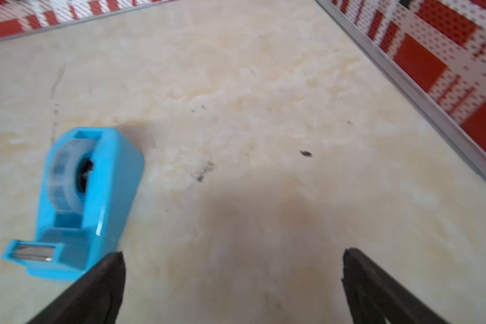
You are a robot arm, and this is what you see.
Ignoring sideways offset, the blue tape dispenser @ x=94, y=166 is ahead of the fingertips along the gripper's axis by 7.8 centimeters.
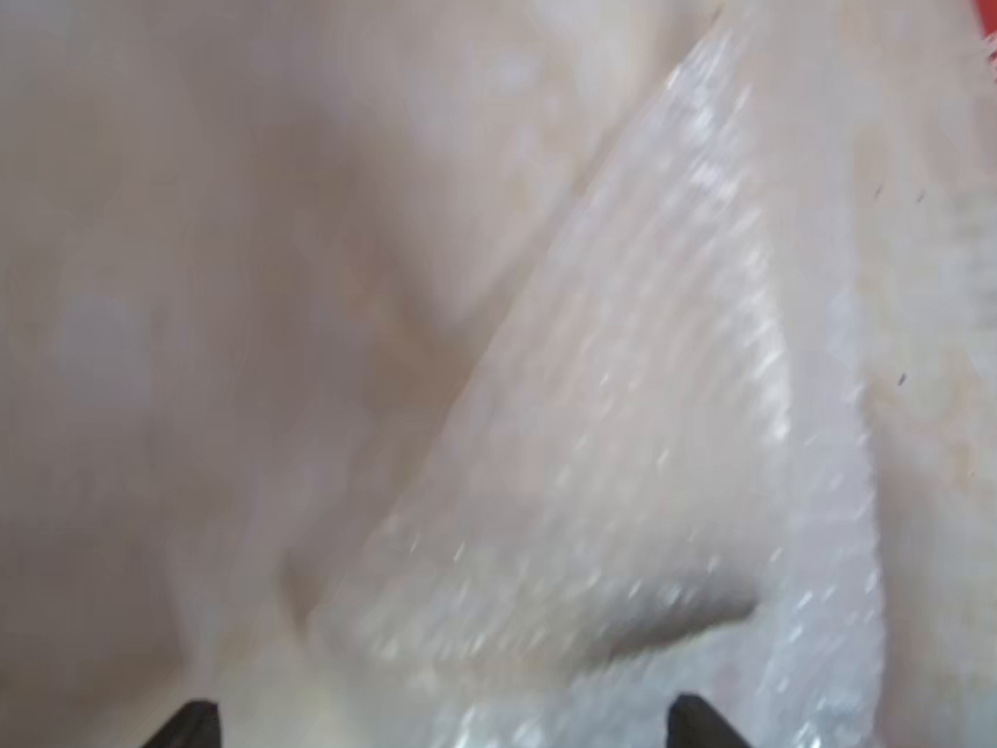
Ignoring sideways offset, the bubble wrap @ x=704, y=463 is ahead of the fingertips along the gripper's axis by 9.4 centimeters.
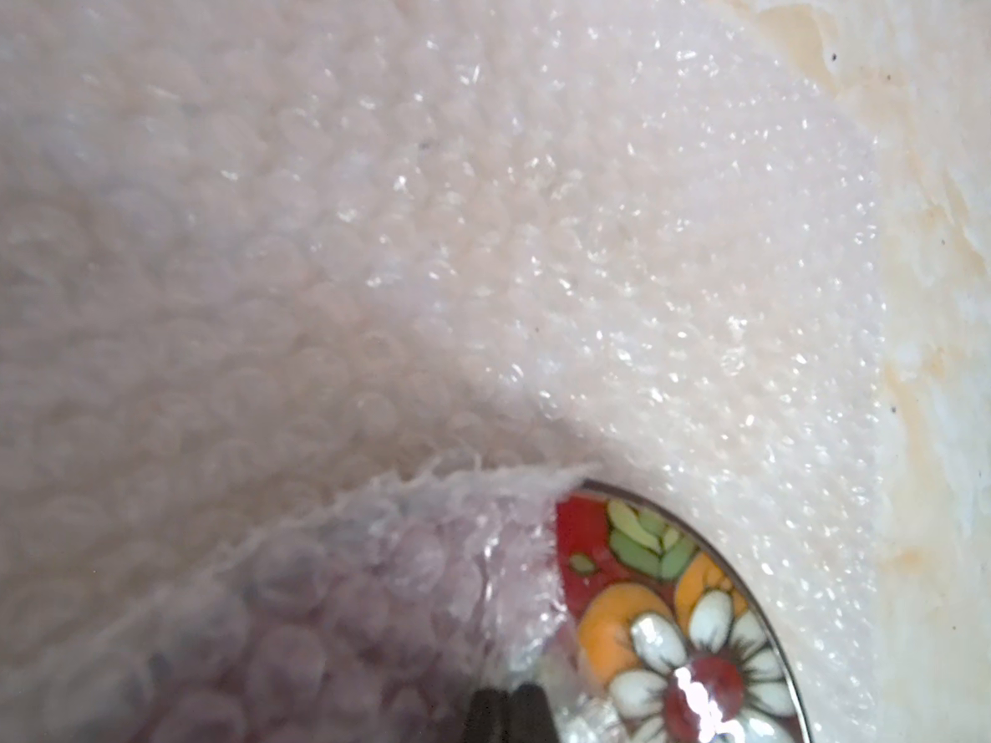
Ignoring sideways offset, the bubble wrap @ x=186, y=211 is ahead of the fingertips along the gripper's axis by 2.6 centimeters.
